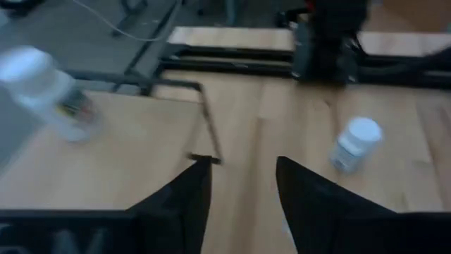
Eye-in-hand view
The picture puts the white-capped white bottle at (43,89) at a depth of 8.0 in.
The approach-axis offset between the TCP and the white cap at (27,68) is 3.8 in.
For the arm to point straight at the white-capped white bottle at (43,89), its up/down shift in the gripper's own frame is 0.8 in up.
Relative to where the gripper currently aims, the white cap at (27,68) lies 7.0 in to the left and 1.5 in up.
For the fingers to line up with the white-capped white bottle at (43,89), the hand should shift 6.9 in to the left.
